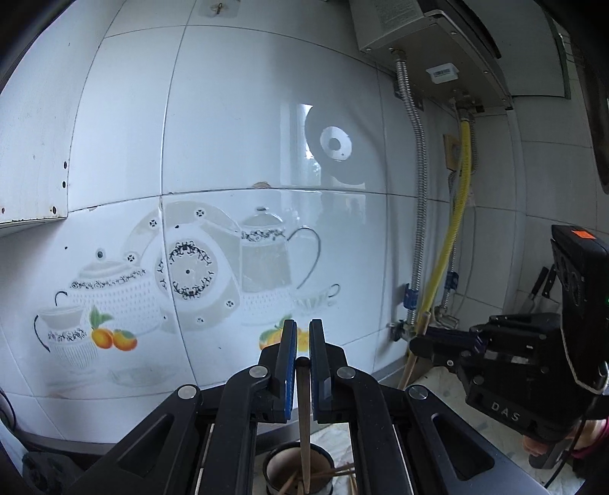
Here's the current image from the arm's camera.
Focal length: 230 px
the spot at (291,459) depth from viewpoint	28.6 centimetres
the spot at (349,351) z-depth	39.6 centimetres
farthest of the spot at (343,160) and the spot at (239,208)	the spot at (343,160)
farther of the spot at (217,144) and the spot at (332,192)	the spot at (332,192)
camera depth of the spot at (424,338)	15.3 centimetres
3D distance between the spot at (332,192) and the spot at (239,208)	13.1 centimetres
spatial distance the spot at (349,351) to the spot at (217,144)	38.1 centimetres
